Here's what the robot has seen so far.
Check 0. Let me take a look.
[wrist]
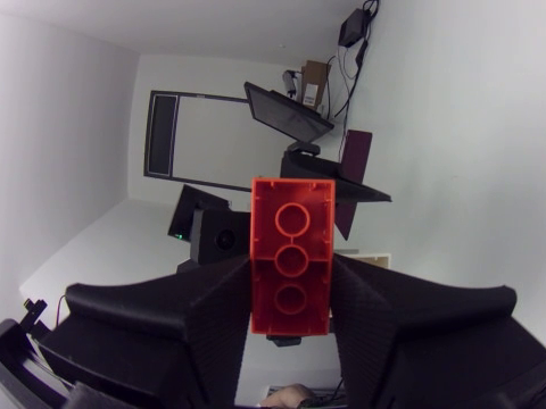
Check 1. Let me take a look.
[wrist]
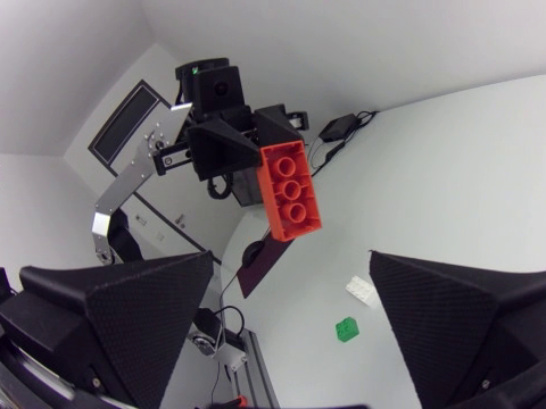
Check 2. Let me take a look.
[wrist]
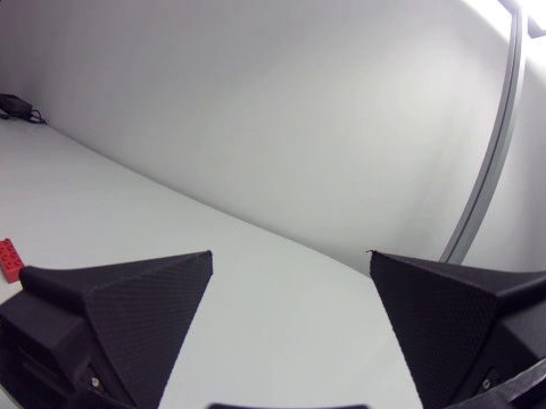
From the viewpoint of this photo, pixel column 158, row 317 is 7.1 centimetres away.
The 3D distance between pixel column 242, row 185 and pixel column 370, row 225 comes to 43.8 centimetres.
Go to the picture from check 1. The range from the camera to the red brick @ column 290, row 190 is 18.1 centimetres.
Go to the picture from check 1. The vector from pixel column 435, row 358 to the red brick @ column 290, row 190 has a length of 14.1 centimetres.
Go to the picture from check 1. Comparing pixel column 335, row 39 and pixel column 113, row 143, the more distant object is pixel column 113, row 143.
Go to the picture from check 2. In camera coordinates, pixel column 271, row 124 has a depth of 74.9 centimetres.
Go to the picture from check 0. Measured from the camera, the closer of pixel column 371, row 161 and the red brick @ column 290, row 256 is the red brick @ column 290, row 256.
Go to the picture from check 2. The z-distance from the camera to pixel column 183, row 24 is 66.4 centimetres.
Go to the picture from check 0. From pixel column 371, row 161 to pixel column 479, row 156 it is 41.0 centimetres.
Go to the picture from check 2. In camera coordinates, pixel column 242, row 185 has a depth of 79.5 centimetres.
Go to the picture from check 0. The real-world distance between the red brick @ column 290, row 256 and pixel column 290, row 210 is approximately 1.9 centimetres.
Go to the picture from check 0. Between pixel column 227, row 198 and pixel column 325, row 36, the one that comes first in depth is pixel column 325, row 36.
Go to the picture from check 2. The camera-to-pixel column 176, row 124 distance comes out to 74.9 centimetres.
